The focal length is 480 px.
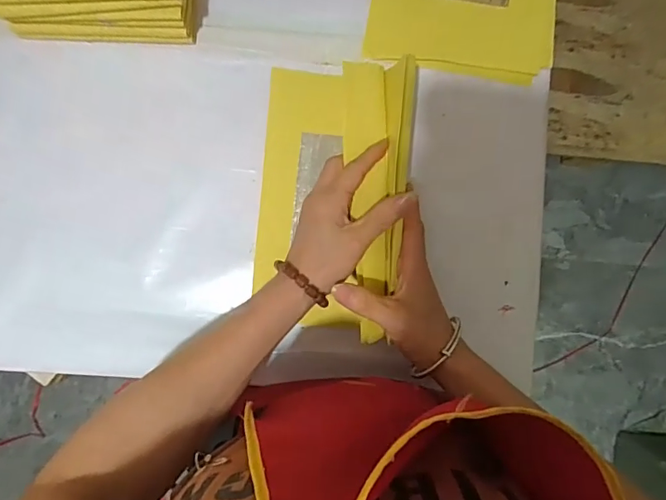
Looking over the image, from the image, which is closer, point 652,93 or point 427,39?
point 427,39

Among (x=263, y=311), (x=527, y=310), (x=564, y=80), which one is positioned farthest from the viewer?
(x=564, y=80)

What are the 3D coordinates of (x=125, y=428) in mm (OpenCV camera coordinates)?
(-131, 113, 301)

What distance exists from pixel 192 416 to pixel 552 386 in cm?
124.3

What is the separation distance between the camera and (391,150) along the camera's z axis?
38.9 cm

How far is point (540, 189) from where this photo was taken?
439 millimetres

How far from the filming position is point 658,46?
1.283 meters

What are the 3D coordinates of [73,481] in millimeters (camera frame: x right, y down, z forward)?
(-149, 133, 274)

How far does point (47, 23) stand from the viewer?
420 millimetres

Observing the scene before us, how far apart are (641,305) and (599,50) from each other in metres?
0.715

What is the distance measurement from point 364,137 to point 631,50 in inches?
49.07

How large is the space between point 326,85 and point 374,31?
73 millimetres

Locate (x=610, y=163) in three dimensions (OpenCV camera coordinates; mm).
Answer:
(748, -233, 1286)

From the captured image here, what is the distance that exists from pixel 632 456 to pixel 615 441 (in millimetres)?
136

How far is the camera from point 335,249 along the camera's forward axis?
355 millimetres

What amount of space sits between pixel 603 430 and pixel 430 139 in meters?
1.230

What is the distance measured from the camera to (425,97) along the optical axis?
0.445 metres

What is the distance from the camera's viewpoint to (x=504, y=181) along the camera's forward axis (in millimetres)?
437

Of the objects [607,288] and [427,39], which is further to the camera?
[607,288]

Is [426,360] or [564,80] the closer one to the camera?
[426,360]

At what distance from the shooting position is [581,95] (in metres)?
1.268

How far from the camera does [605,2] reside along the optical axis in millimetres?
1299

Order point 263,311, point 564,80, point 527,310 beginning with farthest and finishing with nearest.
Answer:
point 564,80, point 527,310, point 263,311
